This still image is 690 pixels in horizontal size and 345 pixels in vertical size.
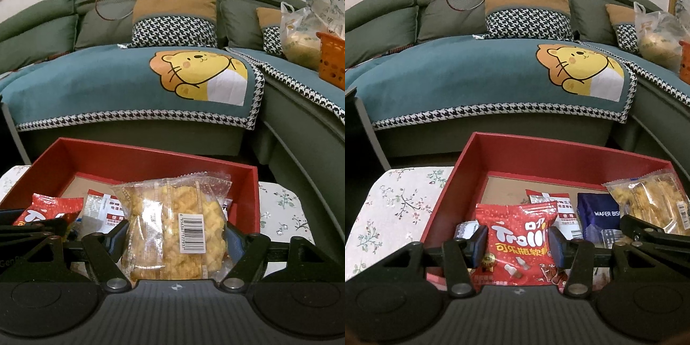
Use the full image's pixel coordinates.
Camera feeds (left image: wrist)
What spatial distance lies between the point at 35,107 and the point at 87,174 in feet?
1.027

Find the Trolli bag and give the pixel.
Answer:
(49, 208)

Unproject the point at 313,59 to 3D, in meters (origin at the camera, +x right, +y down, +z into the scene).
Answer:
(0.440, -0.362, 0.430)

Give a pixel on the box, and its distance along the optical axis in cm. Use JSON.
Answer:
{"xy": [150, 161], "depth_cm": 25.0}

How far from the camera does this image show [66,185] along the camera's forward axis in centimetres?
28.6

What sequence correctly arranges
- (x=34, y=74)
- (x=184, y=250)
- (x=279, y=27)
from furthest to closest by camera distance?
(x=279, y=27) → (x=34, y=74) → (x=184, y=250)

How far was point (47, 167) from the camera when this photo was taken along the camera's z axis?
0.812 feet

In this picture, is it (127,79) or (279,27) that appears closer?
(127,79)

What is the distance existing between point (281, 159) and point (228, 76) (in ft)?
0.808

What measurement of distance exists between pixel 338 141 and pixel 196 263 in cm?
29.3

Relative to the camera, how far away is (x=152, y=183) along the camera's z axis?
135 mm

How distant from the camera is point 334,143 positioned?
239 millimetres

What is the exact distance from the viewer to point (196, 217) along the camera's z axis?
12.1cm

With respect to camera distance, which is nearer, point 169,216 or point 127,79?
point 169,216

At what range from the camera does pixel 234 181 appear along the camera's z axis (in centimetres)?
23.4

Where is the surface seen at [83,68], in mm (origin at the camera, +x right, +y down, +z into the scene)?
(-218, -257, 403)

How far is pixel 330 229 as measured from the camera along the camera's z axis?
250 millimetres

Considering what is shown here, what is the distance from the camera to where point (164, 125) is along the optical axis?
0.487m

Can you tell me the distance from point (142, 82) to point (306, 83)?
0.362 meters
